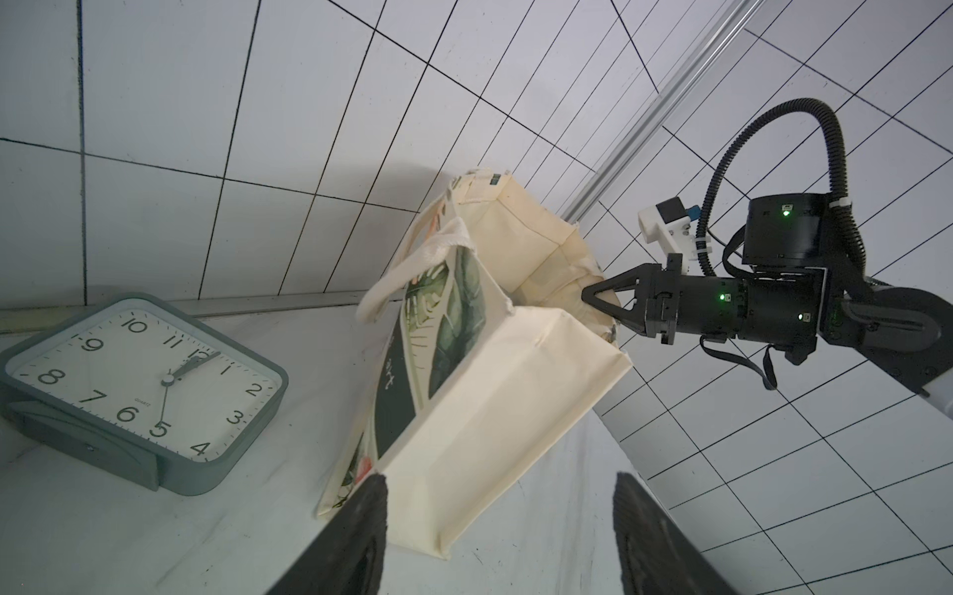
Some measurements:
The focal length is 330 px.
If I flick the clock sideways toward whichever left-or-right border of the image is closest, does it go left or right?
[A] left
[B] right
A
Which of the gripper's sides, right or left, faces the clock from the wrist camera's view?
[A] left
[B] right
A
